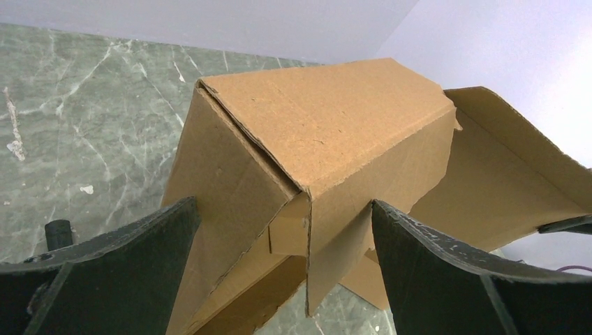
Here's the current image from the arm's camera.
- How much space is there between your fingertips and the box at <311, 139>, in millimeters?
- 40 mm
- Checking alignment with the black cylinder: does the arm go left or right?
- left
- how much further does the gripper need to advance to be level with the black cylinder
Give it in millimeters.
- 47 mm
